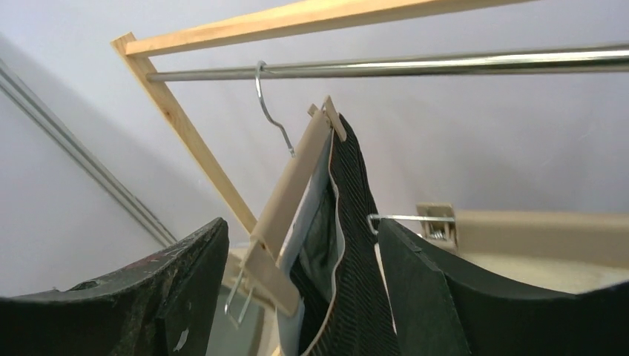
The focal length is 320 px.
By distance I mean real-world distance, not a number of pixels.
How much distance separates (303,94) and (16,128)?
640mm

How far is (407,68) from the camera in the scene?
16.8 cm

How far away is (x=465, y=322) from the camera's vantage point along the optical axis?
69mm

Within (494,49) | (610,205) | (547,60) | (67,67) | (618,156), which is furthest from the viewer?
(67,67)

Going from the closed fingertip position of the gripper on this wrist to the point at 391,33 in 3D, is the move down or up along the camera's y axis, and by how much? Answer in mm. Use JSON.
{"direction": "up", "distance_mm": 231}

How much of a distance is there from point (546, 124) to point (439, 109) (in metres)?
0.160

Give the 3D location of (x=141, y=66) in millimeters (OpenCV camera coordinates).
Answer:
(-196, -128, 359)

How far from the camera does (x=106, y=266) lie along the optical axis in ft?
2.724

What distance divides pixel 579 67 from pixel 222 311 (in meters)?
0.823

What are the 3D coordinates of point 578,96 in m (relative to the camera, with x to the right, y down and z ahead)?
(0.375, -0.118, 0.449)

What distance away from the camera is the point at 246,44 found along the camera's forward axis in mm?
526

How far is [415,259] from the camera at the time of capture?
9.9cm

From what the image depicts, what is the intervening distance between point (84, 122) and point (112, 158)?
4.22 inches

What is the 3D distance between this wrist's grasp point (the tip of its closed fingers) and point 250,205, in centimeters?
67.9

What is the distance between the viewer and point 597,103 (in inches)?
17.67

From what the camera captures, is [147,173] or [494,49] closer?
[494,49]

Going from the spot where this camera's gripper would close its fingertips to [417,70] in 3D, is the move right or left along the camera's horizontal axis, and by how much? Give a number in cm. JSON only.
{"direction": "right", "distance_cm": 5.7}

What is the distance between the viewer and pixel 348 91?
53.2 cm

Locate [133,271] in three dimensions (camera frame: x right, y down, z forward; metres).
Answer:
(-0.048, 0.024, 0.084)

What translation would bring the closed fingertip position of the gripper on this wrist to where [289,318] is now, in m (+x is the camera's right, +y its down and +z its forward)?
(-0.014, 0.079, 0.082)

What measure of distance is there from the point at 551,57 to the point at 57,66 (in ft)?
2.723

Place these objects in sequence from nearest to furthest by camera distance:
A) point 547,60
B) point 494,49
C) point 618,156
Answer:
point 547,60 → point 494,49 → point 618,156

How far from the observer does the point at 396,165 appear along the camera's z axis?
0.608m

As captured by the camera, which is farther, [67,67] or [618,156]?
[67,67]

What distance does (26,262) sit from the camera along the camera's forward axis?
67.9 centimetres

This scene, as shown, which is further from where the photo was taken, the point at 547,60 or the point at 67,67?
the point at 67,67

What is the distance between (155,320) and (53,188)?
0.873m
